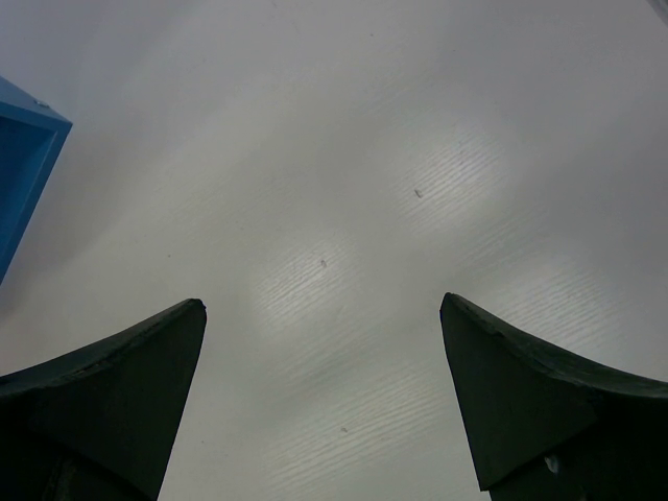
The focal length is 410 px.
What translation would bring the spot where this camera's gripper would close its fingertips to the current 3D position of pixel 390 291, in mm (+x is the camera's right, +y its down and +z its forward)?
(47, 10, 169)

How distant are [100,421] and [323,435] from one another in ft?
0.909

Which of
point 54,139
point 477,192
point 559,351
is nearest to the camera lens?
point 559,351

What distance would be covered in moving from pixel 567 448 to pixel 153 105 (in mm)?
393

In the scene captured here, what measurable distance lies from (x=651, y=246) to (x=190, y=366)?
11.83 inches

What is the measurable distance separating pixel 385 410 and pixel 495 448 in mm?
233

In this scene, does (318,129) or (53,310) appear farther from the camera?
(53,310)

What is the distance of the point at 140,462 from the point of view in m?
0.100

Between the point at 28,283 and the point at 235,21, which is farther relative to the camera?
the point at 28,283

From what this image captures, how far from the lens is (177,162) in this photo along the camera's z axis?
35.9 cm

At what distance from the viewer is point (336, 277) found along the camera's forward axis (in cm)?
32.8

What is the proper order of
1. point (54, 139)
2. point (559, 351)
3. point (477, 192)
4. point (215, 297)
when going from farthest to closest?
point (54, 139)
point (215, 297)
point (477, 192)
point (559, 351)

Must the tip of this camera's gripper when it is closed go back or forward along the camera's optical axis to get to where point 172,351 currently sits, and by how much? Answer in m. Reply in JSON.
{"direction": "back", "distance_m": 0.030}

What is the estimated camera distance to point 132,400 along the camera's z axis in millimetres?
96

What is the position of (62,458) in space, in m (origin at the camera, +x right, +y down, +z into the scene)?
(-0.049, 0.036, 0.072)

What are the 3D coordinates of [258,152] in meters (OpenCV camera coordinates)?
(-0.064, -0.083, 0.341)

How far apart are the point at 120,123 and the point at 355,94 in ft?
0.714

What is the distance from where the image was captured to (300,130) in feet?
1.090

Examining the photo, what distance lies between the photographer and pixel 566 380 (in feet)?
0.234

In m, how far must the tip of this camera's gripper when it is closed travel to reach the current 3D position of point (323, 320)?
0.186

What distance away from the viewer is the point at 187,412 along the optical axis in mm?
363

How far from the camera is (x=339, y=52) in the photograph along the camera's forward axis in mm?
323

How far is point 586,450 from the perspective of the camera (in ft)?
0.210

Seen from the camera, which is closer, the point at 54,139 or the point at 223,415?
the point at 223,415

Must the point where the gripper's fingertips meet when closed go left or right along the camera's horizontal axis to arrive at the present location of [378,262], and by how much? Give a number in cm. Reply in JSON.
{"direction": "right", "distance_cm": 3.8}

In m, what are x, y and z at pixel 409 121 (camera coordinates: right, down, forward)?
(0.056, -0.100, 0.312)

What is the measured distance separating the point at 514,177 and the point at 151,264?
309 millimetres
